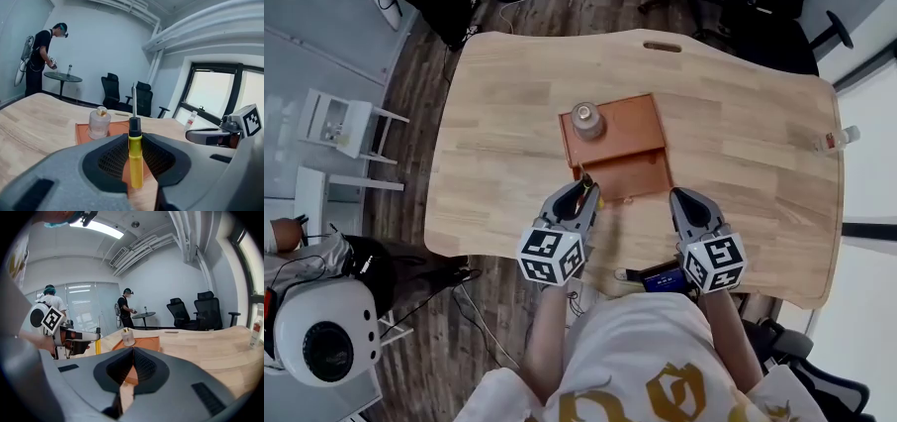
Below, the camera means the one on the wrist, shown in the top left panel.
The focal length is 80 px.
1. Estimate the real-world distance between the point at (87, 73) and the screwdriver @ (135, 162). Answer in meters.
2.082
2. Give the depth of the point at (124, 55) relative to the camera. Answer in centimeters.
176.8
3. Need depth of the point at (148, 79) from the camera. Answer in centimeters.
183.6
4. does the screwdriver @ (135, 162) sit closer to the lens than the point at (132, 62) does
Yes.
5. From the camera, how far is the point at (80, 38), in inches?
49.8
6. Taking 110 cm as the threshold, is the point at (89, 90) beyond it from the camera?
Yes.
